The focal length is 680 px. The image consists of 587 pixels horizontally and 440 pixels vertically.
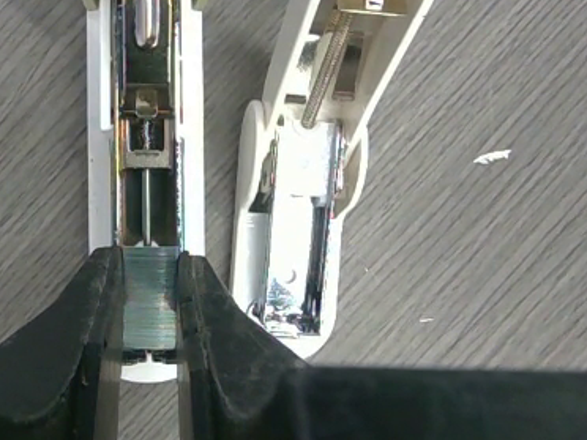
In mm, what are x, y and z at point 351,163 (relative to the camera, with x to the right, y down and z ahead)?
(13, -14, 171)

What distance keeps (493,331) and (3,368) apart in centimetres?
15.2

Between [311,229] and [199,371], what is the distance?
9.4 centimetres

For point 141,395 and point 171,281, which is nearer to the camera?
point 171,281

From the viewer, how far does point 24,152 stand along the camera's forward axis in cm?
17.1

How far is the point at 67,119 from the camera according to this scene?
173 mm

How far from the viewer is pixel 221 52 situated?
181 millimetres

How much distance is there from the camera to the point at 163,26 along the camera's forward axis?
14.1cm

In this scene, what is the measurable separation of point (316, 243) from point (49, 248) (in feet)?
0.23

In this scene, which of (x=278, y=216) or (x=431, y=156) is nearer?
(x=278, y=216)

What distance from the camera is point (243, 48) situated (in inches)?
7.20

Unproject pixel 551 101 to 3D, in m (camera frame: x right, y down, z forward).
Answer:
(0.069, -0.033, 0.203)

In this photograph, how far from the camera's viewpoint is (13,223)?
171mm

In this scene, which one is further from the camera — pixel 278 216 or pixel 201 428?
pixel 278 216

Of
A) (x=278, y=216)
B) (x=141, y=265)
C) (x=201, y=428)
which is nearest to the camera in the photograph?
(x=201, y=428)

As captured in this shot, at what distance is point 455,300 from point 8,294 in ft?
0.40

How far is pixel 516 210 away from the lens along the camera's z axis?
0.20 meters

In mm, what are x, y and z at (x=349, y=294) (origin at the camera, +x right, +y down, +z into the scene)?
(14, 20, 192)

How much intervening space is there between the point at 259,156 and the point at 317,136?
1.5 cm

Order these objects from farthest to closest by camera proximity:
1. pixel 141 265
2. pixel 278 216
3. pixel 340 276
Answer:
1. pixel 340 276
2. pixel 278 216
3. pixel 141 265

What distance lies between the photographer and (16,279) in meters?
0.17

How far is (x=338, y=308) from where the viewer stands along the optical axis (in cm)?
19.2

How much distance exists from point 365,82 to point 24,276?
3.90 inches
